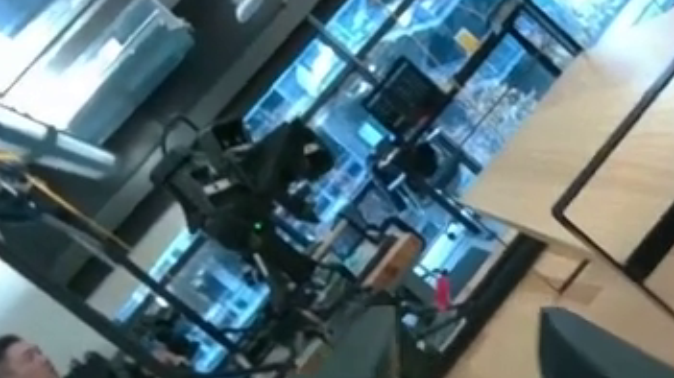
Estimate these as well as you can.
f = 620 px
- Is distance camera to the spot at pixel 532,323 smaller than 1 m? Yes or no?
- Yes.
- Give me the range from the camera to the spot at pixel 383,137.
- 4.19 m.
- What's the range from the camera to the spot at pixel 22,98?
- 3.59 m.
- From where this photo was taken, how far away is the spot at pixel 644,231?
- 0.23 m.
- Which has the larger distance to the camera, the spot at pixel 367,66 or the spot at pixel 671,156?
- The spot at pixel 367,66.
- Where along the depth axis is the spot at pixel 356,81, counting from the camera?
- 4.22 m.
